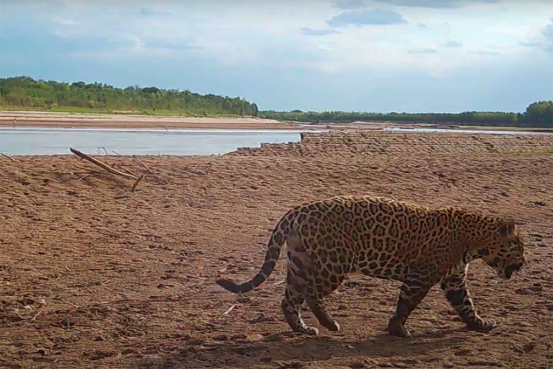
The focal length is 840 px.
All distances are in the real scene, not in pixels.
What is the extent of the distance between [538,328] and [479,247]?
0.84 meters

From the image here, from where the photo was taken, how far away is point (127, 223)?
1231 cm

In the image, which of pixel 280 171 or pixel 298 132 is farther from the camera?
pixel 298 132

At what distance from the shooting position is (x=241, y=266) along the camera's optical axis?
32.0 feet

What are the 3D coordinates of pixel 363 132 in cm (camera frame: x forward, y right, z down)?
(2820, 292, -173)

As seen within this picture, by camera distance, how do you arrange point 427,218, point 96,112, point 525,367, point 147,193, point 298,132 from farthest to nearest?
point 96,112
point 298,132
point 147,193
point 427,218
point 525,367

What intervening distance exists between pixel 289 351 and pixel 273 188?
30.2ft

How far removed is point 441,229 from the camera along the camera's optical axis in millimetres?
7289

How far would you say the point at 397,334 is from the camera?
696cm

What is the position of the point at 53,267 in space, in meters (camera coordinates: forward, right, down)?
(9.59, -2.54, 0.94)

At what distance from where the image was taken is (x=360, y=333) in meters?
7.06

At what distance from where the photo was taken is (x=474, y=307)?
7887mm

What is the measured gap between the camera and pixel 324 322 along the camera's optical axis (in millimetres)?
7016

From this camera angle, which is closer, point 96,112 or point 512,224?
point 512,224

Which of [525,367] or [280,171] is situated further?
[280,171]

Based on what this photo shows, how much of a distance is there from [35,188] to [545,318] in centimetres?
940

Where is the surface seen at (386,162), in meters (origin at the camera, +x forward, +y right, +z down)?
(19.42, 2.54, -0.50)

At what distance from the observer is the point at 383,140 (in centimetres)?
2658

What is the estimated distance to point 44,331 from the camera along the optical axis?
7.03 meters

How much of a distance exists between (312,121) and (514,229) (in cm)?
6336

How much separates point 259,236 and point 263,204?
99.0 inches

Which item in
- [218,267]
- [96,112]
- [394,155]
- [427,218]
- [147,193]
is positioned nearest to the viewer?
[427,218]

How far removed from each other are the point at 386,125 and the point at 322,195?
4292 centimetres
